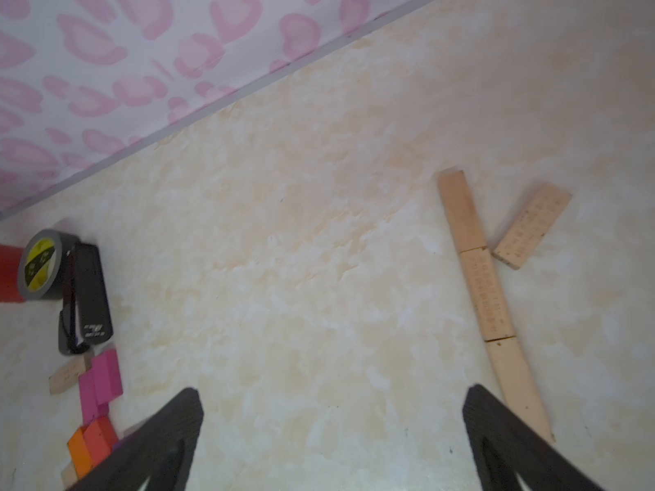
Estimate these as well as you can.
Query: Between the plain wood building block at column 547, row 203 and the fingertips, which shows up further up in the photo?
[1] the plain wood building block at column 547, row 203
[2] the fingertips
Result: [1]
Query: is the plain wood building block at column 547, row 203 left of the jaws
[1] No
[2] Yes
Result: [1]
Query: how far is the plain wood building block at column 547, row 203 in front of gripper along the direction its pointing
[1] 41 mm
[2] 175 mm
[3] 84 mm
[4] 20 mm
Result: [2]
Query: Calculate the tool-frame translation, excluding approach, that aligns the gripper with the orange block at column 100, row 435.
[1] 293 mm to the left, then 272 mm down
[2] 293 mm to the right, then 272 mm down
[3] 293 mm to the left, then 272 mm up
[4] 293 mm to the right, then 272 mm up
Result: [1]
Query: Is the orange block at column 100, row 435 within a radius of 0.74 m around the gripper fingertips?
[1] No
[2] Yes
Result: [2]
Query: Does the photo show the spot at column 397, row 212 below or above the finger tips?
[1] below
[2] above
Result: [2]
